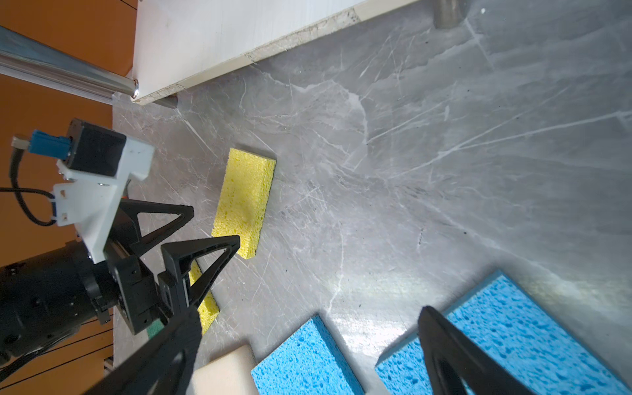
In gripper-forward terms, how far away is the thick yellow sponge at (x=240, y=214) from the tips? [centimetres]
18.5 centimetres.
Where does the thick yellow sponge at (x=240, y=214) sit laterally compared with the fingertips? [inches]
3.6 inches to the left to line up with the thick yellow sponge at (x=240, y=214).
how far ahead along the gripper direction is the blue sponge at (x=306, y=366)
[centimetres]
About 6.4 centimetres along the axis.
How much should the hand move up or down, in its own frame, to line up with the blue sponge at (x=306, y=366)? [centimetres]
The up/down offset of the blue sponge at (x=306, y=366) from the tool axis, in the end effector's frame, is 15.9 centimetres down.
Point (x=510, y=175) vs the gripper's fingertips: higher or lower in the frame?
Point (x=510, y=175) is higher in the frame.
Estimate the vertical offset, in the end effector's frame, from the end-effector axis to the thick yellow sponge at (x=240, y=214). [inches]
In the gripper's own frame, the vertical correction needed to align with the thick yellow sponge at (x=240, y=214) is 2.6 inches down.
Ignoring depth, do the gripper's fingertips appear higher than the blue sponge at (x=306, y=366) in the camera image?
Yes.
